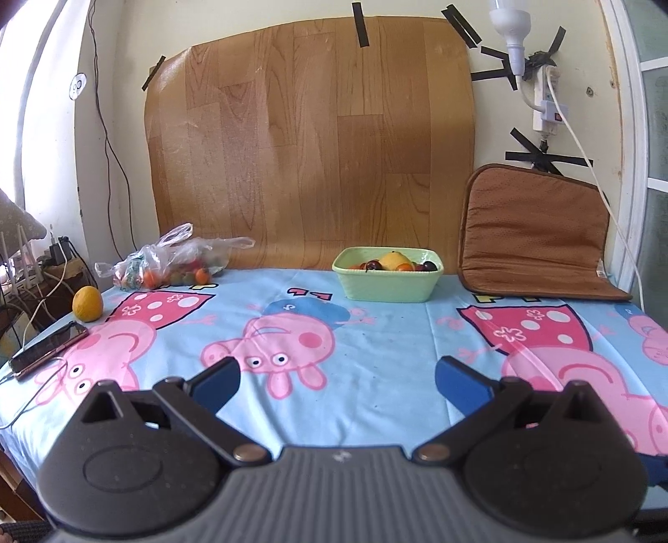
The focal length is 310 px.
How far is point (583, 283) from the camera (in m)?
0.498
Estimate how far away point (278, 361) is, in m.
0.333
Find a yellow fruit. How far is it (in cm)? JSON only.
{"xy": [393, 260], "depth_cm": 48.8}
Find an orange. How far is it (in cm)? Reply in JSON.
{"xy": [88, 304], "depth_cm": 40.0}
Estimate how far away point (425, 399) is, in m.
0.268
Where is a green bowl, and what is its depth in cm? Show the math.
Pixel: (390, 284)
Opposite edges: (335, 272), (440, 276)
Size in the image = √((440 − 335)² + (276 − 272)²) = 105 px
Real size ≈ 15.5 cm
Distance = focal length × real size / size in the image = 310 × 15.5 / 105 = 45.8 cm
